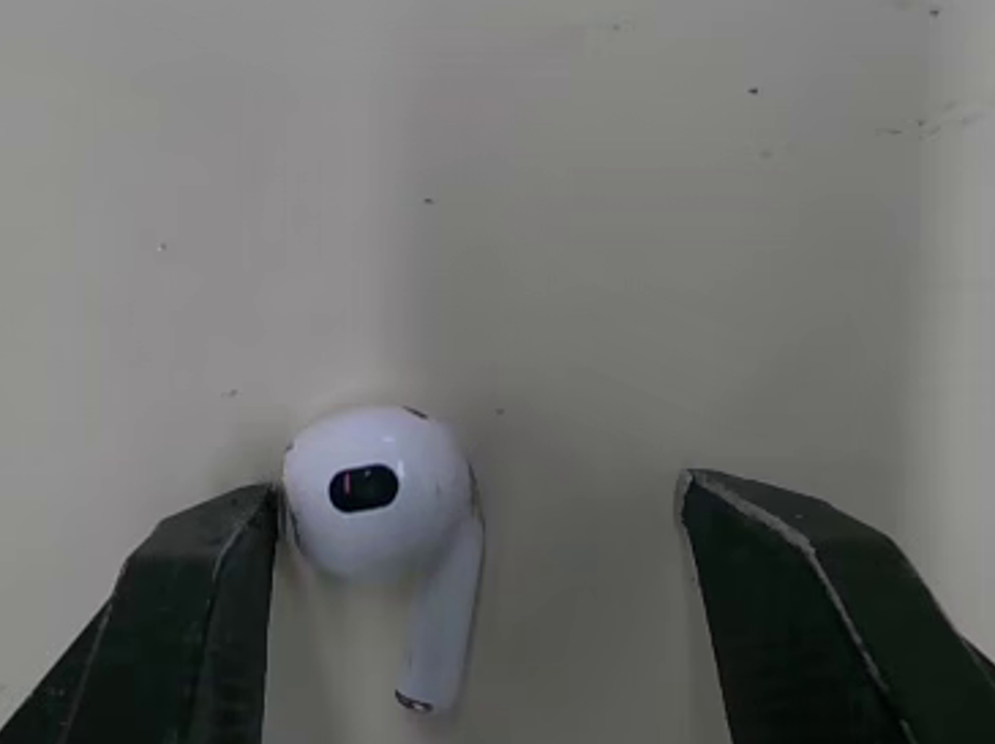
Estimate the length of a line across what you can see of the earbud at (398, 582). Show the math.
Actual span: about 3.2 cm
Endpoints: (364, 411), (424, 713)
Span in pixels = sqrt((424 - 364)^2 + (713 - 411)^2) = 308 px
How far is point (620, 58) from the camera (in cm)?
10.0
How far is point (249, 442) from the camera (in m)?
0.107
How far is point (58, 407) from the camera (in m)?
0.107
